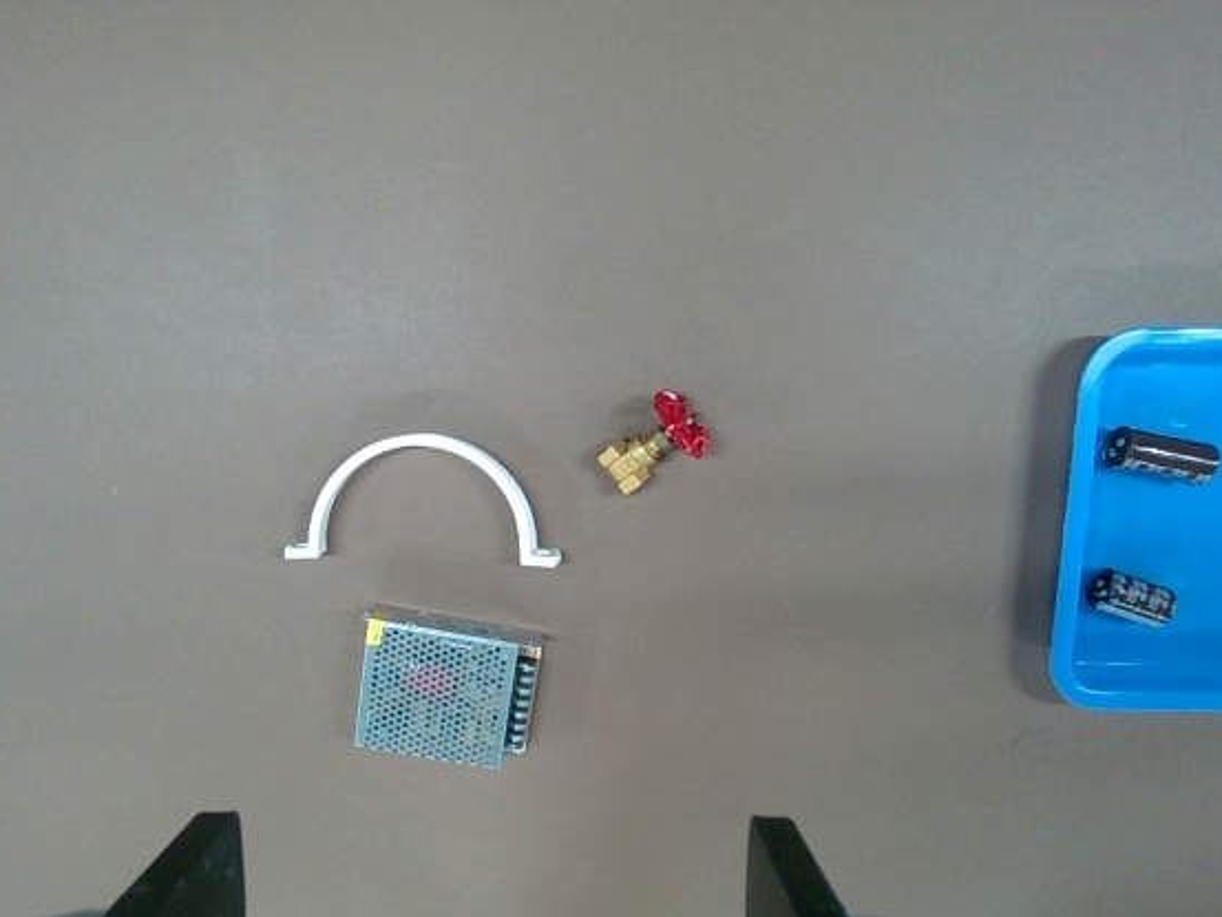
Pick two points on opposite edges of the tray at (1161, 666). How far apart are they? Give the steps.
Real span ≈ 26.4 cm
Edges: (1147, 330), (1147, 710)
Span in pixels = 710 - 330 = 380 px
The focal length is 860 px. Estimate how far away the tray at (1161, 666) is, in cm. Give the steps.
Distance = focal length · real span / span in pixels = 860 · 26.4 / 380 = 59.7 cm
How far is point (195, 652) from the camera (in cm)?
66.3
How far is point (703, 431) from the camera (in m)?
0.577
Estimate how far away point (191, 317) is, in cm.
61.5
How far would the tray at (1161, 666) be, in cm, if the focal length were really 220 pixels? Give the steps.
Distance = focal length · real span / span in pixels = 220 · 26.4 / 380 = 15.3 cm
